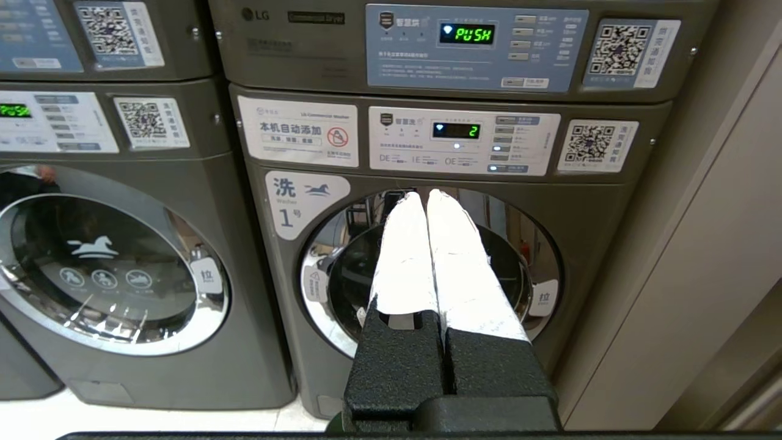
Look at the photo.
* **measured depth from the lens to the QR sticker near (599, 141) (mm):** 606
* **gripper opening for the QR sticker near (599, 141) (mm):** 105
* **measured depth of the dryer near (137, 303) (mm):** 925
